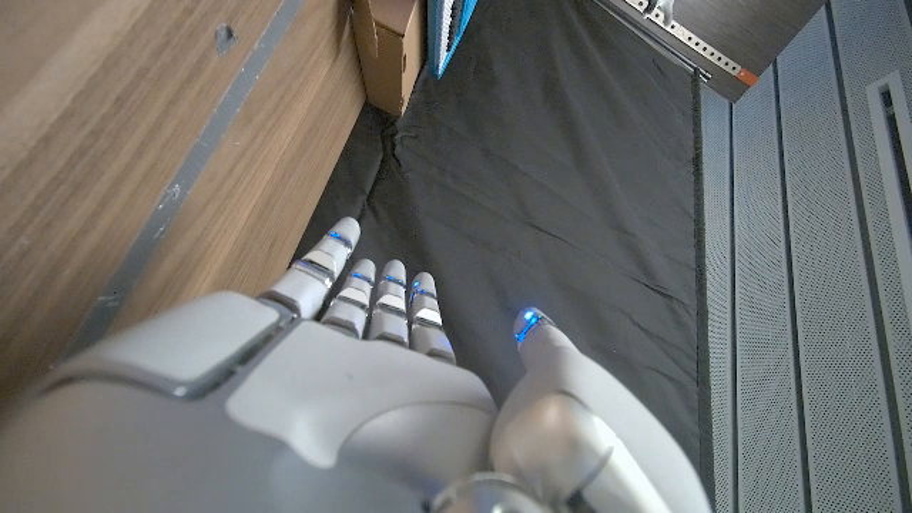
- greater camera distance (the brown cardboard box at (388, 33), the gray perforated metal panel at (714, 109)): The gray perforated metal panel.
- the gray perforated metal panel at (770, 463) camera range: 43.2 inches.
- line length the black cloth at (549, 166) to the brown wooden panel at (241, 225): 23.7 inches.
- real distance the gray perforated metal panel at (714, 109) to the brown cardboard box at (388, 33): 87.5 inches.
